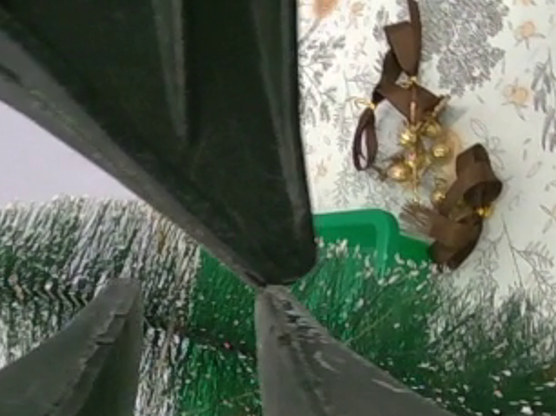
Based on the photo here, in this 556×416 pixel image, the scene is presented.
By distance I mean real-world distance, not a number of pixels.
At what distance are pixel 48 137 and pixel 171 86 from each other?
2.565 feet

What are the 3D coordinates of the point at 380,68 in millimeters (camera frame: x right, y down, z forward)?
(87, -121, 622)

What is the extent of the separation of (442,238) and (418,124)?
0.087 metres

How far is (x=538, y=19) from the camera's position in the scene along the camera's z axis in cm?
50.2

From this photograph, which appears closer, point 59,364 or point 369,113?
point 59,364

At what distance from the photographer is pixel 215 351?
25.6 centimetres

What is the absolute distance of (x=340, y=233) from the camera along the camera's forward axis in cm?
53.5

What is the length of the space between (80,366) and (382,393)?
40mm

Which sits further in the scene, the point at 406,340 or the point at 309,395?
the point at 406,340

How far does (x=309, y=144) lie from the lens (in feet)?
2.225

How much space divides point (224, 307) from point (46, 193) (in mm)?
635

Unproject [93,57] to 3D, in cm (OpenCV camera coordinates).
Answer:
(-3.4, -2.8, 12.6)

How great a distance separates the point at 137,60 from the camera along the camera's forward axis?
13.0 centimetres

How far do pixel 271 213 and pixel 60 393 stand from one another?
0.063 metres

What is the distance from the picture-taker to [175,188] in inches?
5.15

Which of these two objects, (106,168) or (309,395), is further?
(106,168)

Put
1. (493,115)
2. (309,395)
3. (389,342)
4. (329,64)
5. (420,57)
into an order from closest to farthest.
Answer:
1. (309,395)
2. (389,342)
3. (493,115)
4. (420,57)
5. (329,64)

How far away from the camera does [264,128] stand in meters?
0.139

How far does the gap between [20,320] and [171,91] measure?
175mm

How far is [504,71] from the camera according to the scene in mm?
515

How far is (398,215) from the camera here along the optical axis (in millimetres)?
565

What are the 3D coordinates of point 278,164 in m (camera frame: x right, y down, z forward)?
(0.000, -0.009, 0.140)

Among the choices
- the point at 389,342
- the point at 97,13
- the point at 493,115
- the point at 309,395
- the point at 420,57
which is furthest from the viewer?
the point at 420,57
